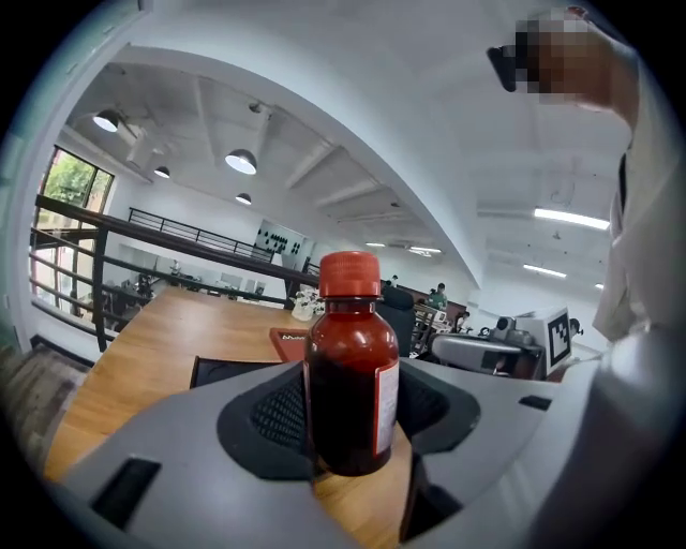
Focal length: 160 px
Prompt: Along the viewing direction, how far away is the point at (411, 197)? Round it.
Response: About 1.7 m from the camera.

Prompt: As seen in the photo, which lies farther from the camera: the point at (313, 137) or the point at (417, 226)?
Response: I'd go with the point at (417, 226).

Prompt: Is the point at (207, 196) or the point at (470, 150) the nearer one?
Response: It looks like the point at (470, 150) is nearer.

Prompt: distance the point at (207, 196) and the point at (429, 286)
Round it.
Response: Estimated: 9.3 m.

